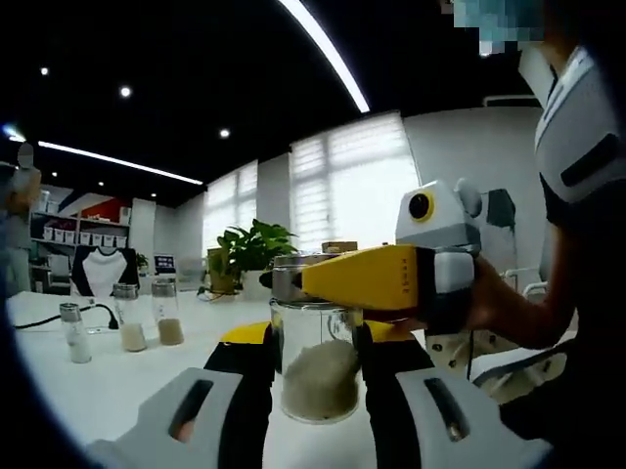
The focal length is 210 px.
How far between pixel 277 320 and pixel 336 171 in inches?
105.31

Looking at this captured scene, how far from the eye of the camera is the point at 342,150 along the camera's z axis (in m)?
2.60

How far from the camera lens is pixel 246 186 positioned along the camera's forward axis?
3421mm

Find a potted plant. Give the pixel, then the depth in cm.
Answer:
[250,254], 86.9 cm

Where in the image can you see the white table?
(117, 392)

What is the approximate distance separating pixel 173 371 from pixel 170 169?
4.71 m

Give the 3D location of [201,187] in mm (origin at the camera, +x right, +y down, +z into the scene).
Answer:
(-2756, -1079, 4189)

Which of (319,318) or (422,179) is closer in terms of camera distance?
(319,318)

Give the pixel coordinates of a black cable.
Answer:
(39,322)

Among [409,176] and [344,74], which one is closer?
[344,74]

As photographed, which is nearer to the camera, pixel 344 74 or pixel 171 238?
pixel 344 74

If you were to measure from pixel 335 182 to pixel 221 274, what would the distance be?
2.11 meters

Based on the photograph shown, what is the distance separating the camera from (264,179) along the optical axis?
3194 mm

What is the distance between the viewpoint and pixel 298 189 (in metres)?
2.88

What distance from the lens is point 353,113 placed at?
256.3 centimetres

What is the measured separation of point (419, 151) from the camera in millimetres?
2094

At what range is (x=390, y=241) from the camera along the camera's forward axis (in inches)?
87.75

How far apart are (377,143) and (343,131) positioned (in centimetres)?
53.4

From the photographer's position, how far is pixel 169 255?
8.865ft

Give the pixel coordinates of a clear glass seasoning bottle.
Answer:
[319, 376]

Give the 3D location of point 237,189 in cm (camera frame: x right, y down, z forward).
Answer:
(-152.7, -81.9, 355.9)
